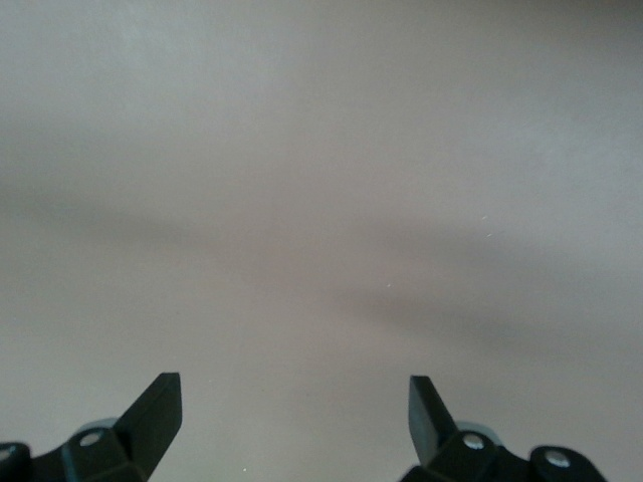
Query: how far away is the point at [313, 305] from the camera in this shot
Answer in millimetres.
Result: 489 mm
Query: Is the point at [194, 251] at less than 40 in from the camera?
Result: Yes
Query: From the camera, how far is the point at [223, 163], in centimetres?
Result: 44.5 cm
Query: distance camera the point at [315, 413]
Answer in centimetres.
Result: 53.1 cm
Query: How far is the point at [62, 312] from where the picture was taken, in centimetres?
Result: 50.1 cm
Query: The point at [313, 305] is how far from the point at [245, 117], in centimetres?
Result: 23.7 cm
